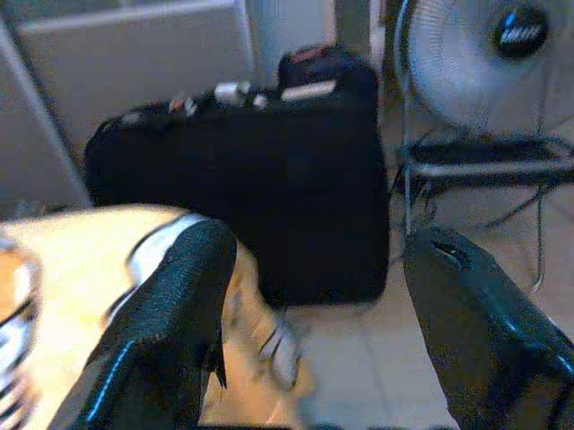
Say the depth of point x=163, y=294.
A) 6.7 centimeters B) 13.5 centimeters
A) 6.7 centimeters
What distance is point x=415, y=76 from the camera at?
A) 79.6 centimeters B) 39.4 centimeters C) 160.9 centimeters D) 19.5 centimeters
A) 79.6 centimeters
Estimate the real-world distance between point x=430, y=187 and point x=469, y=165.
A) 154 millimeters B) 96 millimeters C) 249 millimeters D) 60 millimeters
B) 96 millimeters
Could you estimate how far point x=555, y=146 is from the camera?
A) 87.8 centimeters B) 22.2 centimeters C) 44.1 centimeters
A) 87.8 centimeters
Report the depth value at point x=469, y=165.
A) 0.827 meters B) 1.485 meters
A) 0.827 meters
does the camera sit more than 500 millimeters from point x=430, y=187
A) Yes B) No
A) Yes
